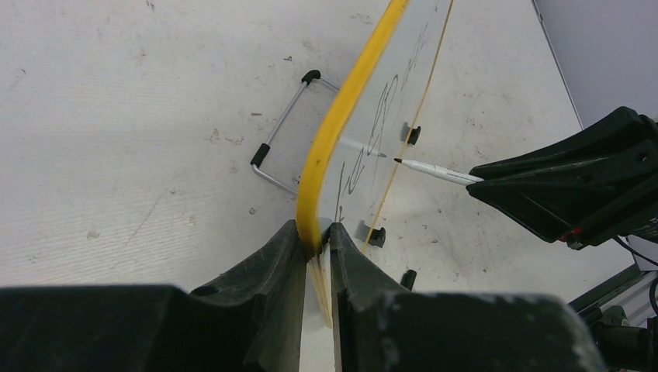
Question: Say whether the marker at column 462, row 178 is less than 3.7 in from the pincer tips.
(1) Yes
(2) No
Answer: 2

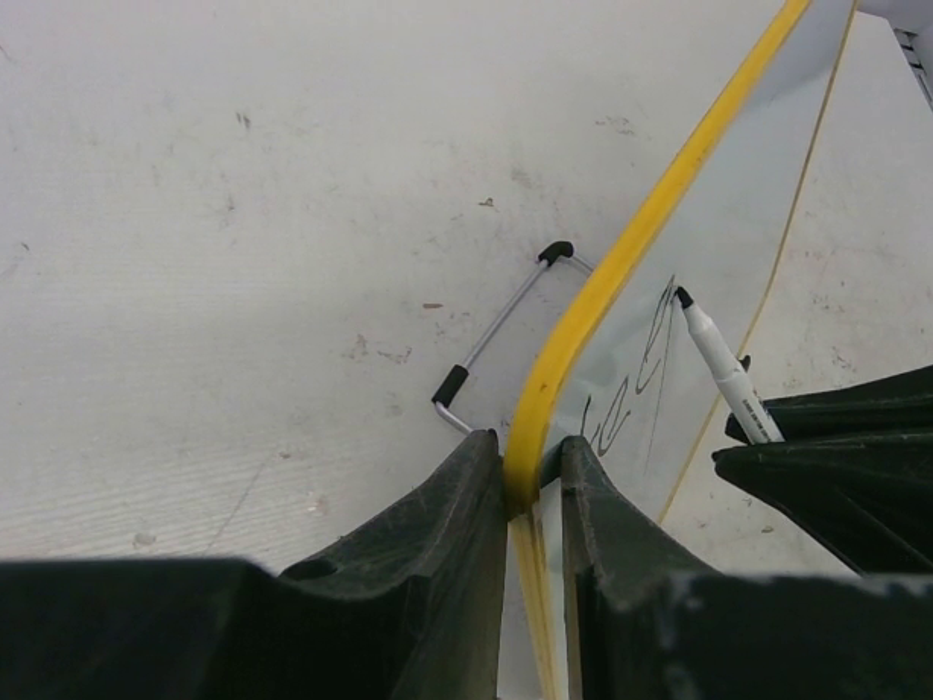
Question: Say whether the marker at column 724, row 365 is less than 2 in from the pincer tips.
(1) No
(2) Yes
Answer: 1

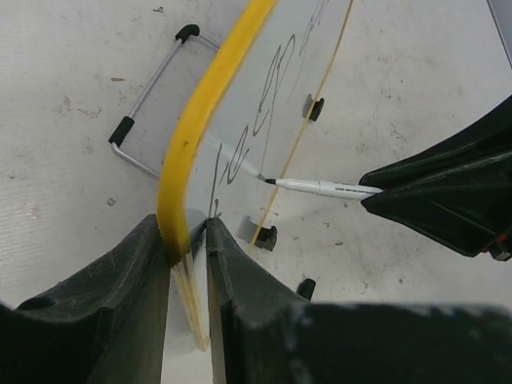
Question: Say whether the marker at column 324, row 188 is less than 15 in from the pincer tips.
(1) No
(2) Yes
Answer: 2

